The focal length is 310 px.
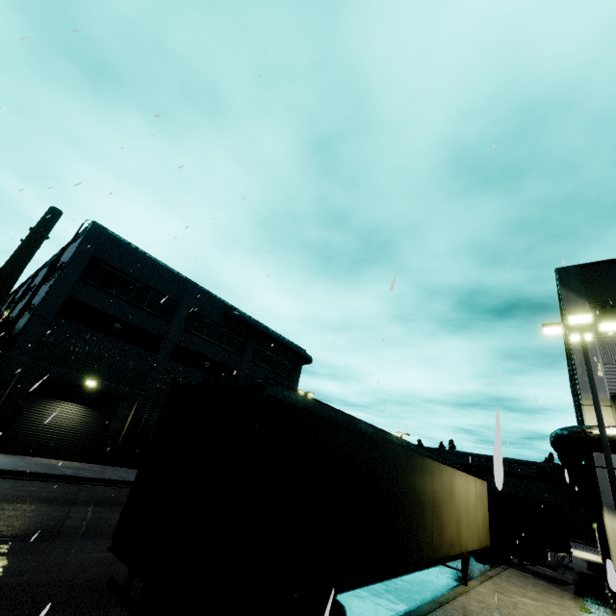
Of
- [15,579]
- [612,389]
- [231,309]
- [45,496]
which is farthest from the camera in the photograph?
[231,309]

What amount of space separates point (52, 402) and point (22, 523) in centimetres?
1313

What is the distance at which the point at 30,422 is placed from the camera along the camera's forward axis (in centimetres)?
1830

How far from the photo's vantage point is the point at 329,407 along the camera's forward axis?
228 inches

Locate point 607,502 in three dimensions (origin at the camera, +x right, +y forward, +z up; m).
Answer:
(11.86, 12.18, -7.71)

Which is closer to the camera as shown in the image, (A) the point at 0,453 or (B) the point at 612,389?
(B) the point at 612,389

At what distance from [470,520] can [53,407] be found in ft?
76.6

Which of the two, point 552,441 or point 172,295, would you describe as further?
point 172,295

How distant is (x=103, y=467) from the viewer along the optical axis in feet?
64.2

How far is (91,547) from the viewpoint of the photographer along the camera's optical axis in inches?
319

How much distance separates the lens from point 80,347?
20.4 meters

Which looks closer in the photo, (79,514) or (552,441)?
(79,514)

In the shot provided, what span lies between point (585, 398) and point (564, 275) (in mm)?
6681

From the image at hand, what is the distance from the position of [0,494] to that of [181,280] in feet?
60.0

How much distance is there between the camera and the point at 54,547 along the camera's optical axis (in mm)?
7637

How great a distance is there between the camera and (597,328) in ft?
49.8

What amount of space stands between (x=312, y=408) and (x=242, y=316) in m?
25.3

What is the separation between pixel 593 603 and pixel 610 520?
362 cm

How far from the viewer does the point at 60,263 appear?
79.8ft

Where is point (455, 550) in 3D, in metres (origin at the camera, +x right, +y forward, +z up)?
(4.79, 9.98, -7.85)

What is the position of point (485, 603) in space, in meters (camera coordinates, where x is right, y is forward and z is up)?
(5.47, 9.49, -9.12)

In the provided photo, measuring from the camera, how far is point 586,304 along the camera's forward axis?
15609 millimetres

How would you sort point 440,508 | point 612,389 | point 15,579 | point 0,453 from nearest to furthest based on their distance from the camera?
point 15,579 < point 440,508 < point 612,389 < point 0,453
